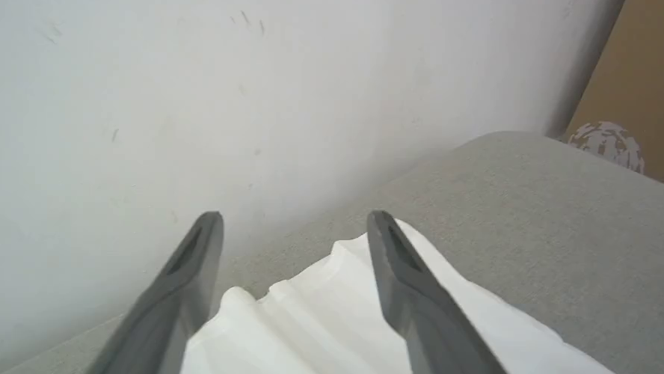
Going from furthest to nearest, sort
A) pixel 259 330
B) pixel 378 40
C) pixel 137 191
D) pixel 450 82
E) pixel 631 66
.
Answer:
pixel 631 66 → pixel 450 82 → pixel 378 40 → pixel 137 191 → pixel 259 330

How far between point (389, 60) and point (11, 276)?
53.3 cm

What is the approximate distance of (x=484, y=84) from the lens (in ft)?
2.365

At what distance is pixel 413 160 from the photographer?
27.50 inches

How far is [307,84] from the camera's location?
0.469 metres

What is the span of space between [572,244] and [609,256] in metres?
0.034

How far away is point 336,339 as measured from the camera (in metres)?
0.293

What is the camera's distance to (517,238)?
15.63 inches

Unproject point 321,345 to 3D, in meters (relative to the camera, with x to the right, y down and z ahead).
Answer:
(-0.009, 0.127, 0.289)

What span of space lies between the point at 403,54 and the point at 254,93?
24.4 cm

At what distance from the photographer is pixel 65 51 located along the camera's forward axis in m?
0.293

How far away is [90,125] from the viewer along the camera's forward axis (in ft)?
1.098

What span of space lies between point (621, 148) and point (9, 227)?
47.41 inches

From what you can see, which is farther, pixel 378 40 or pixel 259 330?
pixel 378 40

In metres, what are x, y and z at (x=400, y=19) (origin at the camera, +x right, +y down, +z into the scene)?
(0.093, -0.231, 0.511)

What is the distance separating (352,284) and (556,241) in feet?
0.746

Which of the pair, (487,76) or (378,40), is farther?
(487,76)

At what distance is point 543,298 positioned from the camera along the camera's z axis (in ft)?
1.099

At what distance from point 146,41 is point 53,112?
0.105m

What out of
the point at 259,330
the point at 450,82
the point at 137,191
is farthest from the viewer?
the point at 450,82

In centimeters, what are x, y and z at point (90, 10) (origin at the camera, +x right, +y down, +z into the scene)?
(-20.1, -14.8, 29.1)

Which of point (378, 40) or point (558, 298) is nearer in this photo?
point (558, 298)

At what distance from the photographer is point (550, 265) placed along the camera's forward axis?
367 mm
